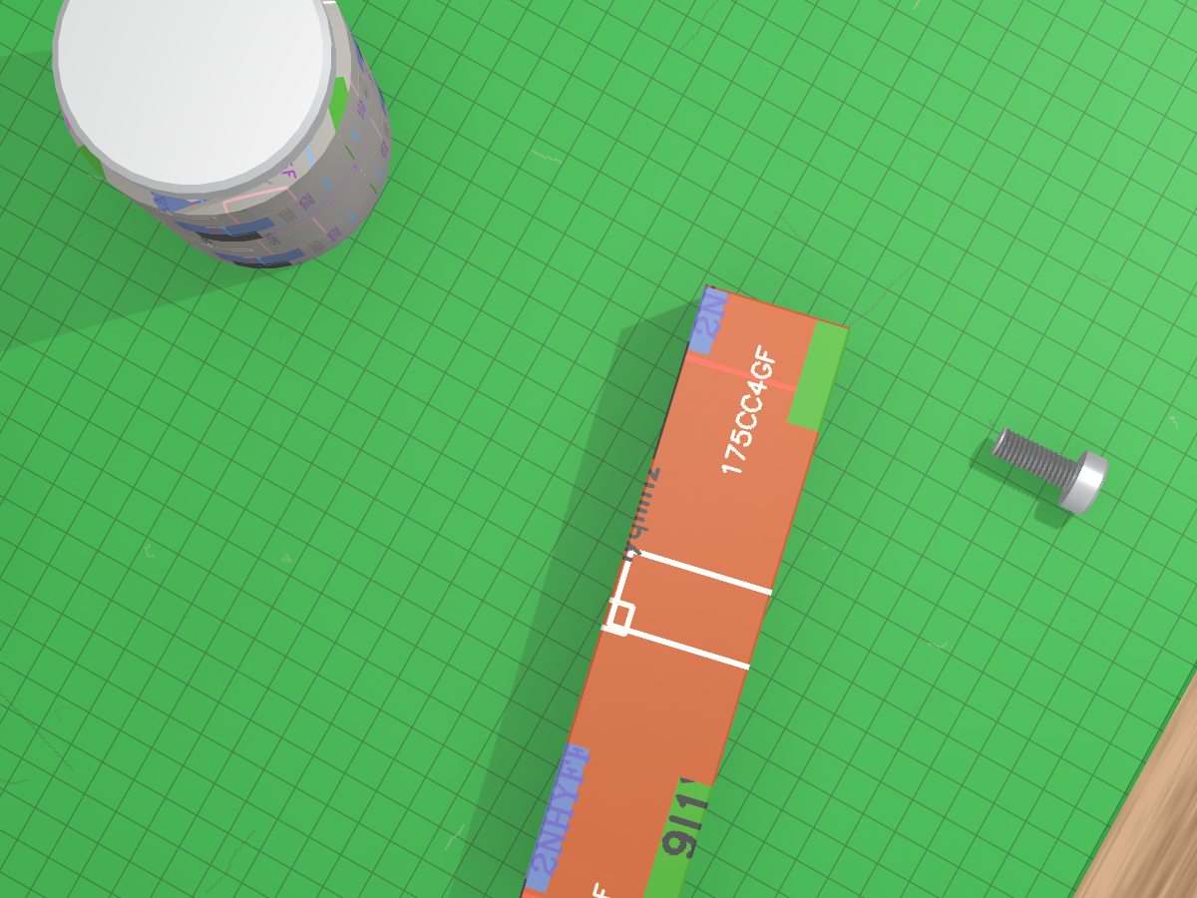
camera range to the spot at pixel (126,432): 80 cm
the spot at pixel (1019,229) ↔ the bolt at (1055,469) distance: 8 cm
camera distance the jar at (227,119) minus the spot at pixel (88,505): -14 cm
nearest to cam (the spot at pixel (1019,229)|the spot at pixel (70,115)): the spot at pixel (70,115)
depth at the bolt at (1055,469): 78 cm
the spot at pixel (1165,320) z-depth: 80 cm
